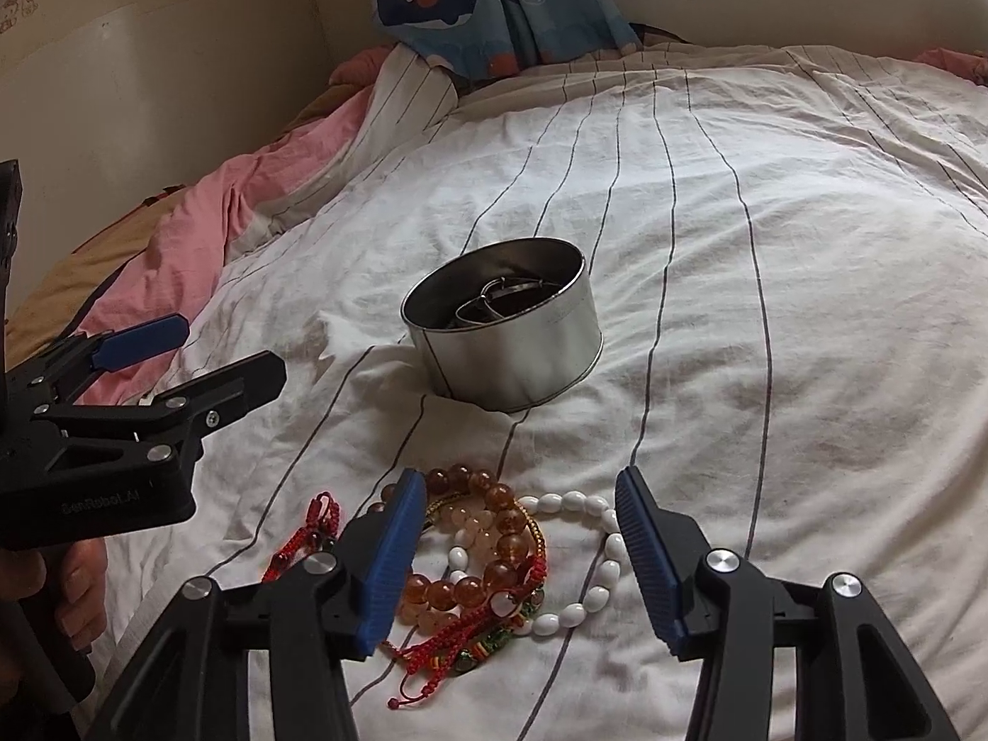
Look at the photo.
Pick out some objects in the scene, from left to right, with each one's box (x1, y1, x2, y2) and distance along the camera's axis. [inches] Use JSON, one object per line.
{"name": "pink blanket", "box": [79, 48, 390, 404], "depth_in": 14.1}
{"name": "white bead bracelet", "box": [514, 491, 629, 637], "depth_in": 6.2}

